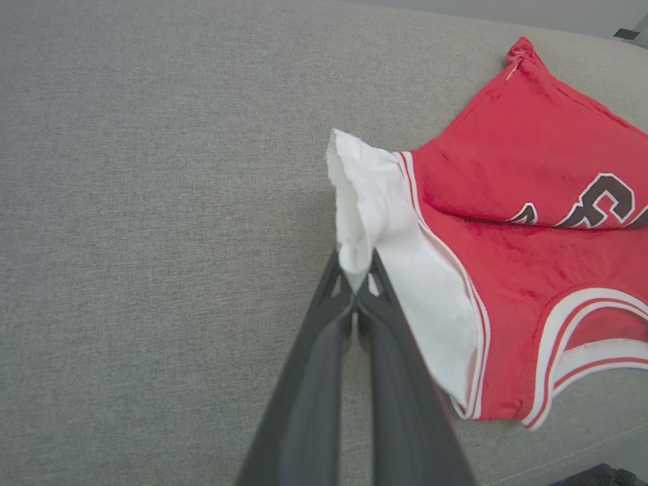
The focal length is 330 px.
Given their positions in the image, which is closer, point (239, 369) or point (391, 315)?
point (391, 315)

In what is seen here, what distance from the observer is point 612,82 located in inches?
15.23

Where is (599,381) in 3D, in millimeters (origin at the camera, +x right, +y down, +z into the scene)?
(200, 101, 225)

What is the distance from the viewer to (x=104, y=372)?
182 mm

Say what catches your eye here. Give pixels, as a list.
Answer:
- white sleeve [376,202]

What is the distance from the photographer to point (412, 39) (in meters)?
0.346

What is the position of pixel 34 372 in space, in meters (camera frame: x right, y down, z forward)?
(-0.153, 0.069, 0.176)

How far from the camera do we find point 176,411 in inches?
7.15

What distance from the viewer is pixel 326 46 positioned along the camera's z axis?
312 mm

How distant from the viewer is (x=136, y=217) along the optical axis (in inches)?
8.37

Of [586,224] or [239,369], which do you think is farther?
[586,224]

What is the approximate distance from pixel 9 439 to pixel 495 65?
19.49 inches

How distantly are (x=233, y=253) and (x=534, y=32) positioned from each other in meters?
0.498

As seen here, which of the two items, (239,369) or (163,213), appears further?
(163,213)

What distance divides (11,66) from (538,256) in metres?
0.439

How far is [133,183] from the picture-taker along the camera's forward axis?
8.69 inches

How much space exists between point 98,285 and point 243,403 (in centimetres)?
10.7

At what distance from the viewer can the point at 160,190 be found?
0.222m
